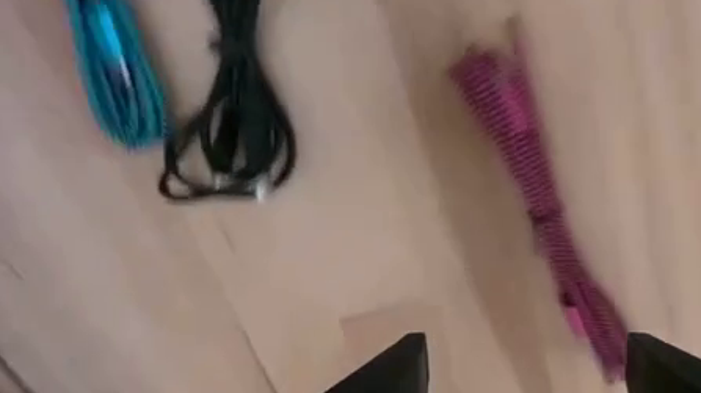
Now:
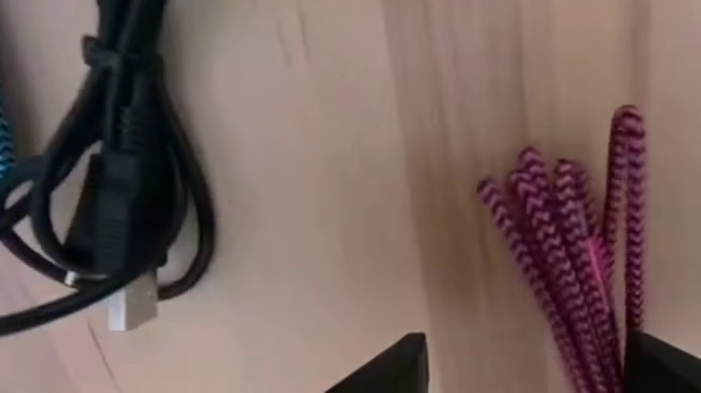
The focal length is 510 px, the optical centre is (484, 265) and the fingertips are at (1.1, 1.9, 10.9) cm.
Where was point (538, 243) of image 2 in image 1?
[482, 100]
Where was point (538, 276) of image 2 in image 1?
[486, 118]
